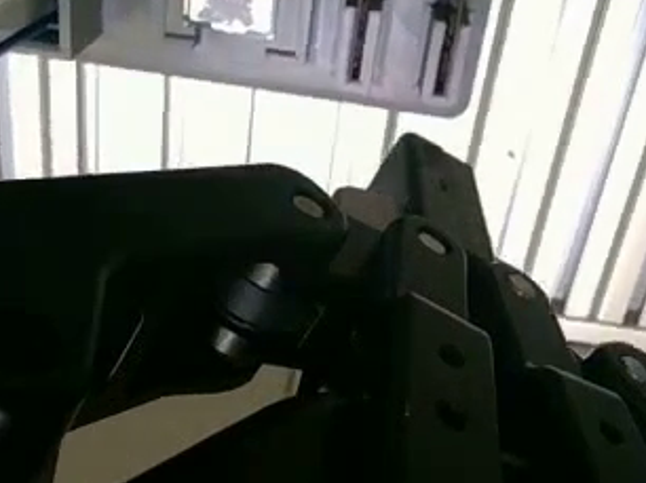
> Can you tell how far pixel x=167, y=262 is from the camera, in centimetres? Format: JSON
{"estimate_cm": 9}
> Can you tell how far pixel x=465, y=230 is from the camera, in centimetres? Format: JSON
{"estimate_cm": 13}
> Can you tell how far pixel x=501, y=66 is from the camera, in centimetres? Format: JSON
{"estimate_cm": 36}
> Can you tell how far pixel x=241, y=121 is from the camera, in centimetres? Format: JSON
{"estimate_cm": 38}
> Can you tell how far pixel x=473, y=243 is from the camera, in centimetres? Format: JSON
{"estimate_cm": 13}
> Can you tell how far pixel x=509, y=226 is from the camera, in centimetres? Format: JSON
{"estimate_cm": 40}
